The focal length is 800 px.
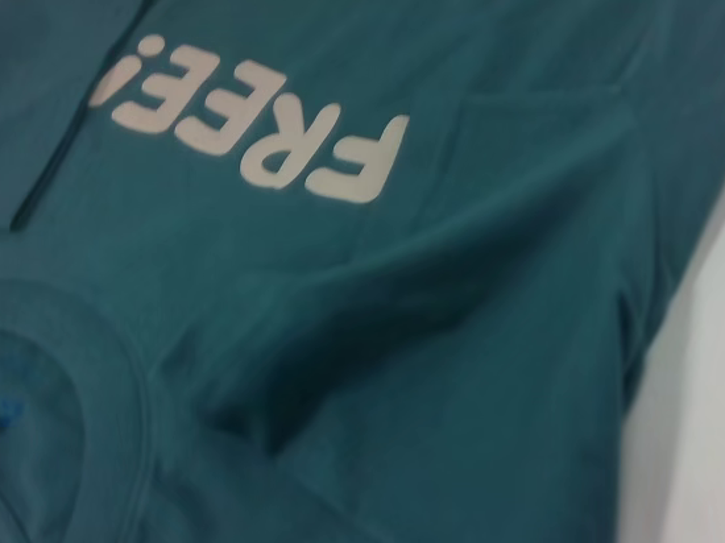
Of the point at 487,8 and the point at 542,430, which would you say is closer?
the point at 542,430

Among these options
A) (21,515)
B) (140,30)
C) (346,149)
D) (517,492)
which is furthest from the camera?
(140,30)

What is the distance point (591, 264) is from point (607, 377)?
0.050 m

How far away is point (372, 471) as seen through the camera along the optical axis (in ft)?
0.836

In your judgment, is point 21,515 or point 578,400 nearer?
point 578,400

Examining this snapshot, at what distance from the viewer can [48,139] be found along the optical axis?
1.294 feet

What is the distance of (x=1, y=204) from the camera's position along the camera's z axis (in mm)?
376

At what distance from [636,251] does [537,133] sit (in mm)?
68

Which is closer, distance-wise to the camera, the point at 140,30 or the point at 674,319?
the point at 674,319

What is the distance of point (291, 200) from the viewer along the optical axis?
12.99 inches

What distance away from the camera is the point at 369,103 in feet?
1.144

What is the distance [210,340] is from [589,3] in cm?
21.5

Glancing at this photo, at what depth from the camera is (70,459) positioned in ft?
0.942

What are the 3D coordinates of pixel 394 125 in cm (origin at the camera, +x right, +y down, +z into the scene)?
(1.4, -6.1, 33.7)

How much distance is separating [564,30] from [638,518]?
207mm

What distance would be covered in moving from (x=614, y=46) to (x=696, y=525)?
195mm

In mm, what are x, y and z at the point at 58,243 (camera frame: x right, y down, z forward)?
(-132, -12, 353)

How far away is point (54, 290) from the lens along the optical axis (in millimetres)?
336

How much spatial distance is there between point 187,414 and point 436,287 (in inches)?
3.88

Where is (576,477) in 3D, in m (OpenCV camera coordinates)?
(0.062, 0.059, 0.229)

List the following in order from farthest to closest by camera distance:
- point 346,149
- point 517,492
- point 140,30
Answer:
point 140,30, point 346,149, point 517,492

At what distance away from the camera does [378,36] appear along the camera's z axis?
0.371 metres

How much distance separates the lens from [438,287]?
284 mm
